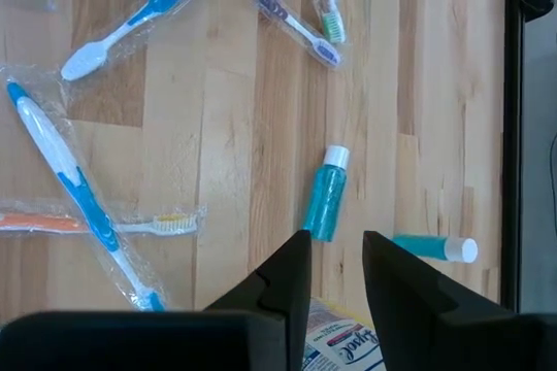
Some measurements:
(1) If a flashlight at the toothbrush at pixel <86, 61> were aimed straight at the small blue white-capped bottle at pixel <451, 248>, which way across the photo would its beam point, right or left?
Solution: right
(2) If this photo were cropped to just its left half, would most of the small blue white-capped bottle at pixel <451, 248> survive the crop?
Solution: no
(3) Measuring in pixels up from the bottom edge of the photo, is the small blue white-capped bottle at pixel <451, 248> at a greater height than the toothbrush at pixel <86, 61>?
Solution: no
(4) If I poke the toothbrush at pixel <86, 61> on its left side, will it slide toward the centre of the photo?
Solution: yes
